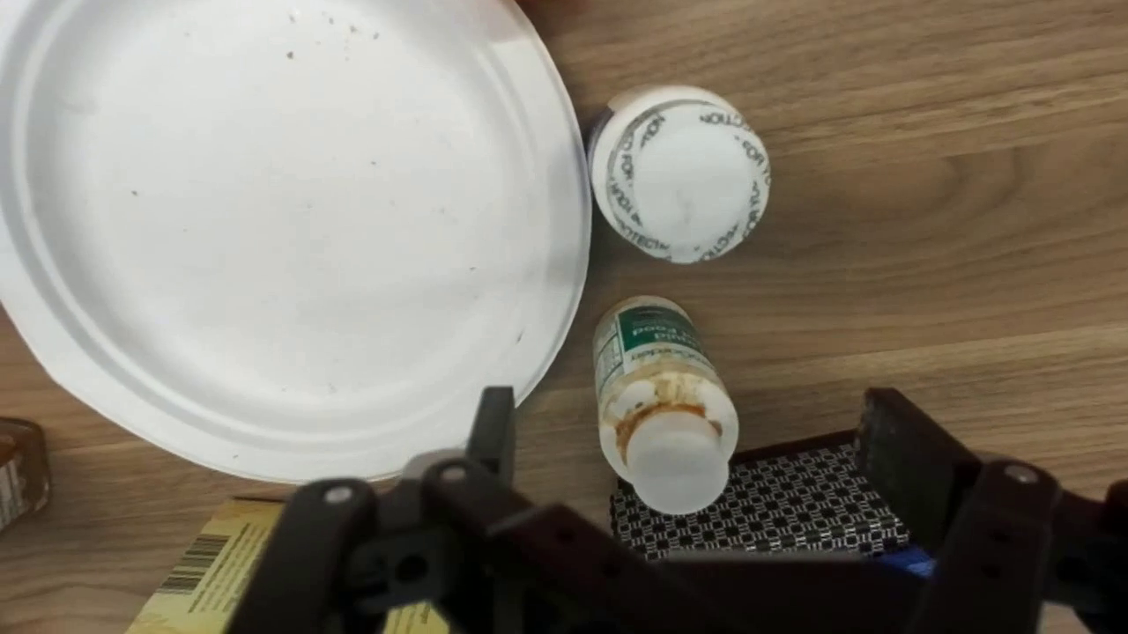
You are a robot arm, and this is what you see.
estimated width of the green-labelled bottle at (675, 379): 4cm
measured depth of the green-labelled bottle at (675, 379): 19cm
the white pill bottle at (686, 177) observed depth: 16cm
